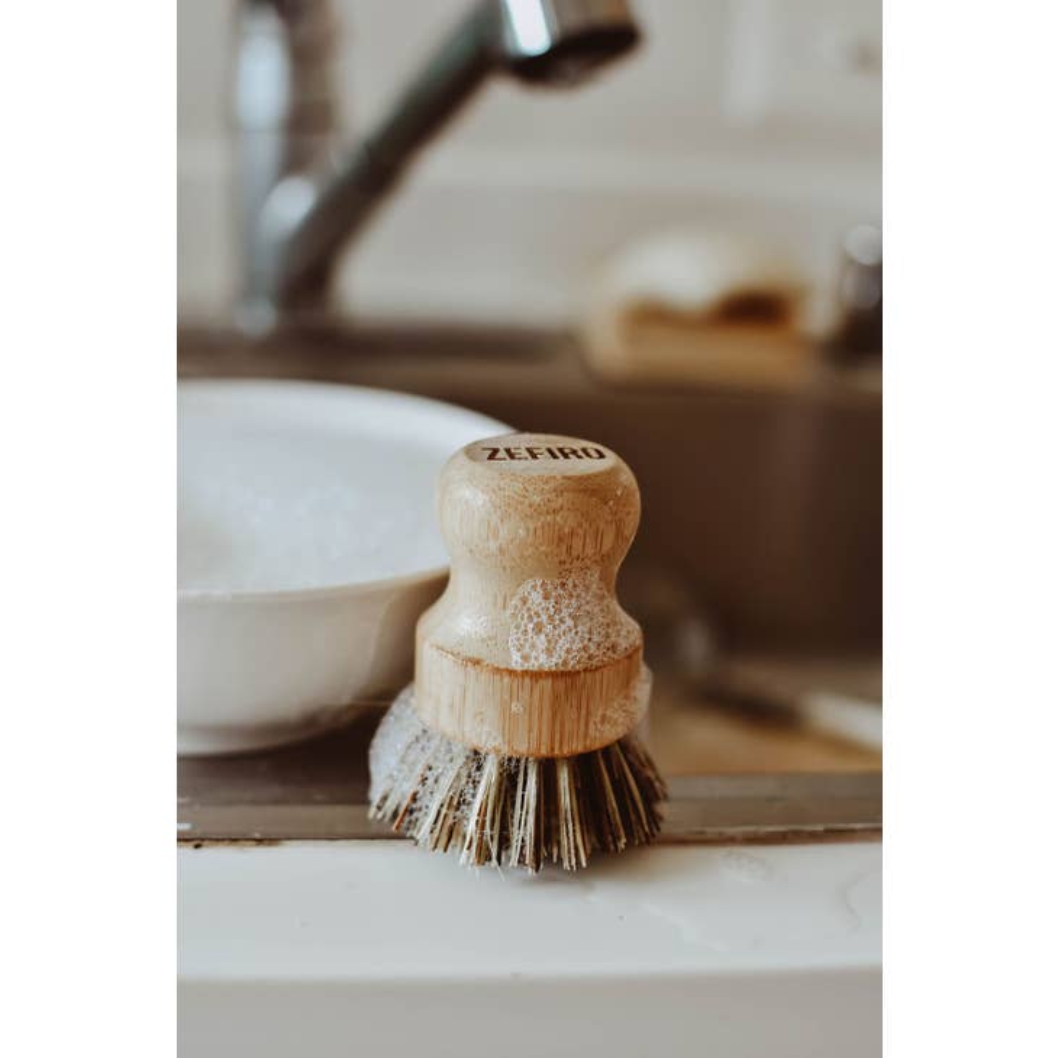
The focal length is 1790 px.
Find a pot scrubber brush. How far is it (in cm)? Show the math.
Pixel: (526, 668)
Edges: (509, 864), (544, 438)
Size in pixels = √((544 − 509)² + (864 − 438)²) = 427 px
Physical size ≈ 8.4 cm
Depth = focal length × physical size ÷ size in pixels = 1790 × 8.4 ÷ 427 = 35.2 cm
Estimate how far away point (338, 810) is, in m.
0.383
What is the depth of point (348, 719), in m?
0.400
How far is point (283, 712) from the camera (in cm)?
38.9
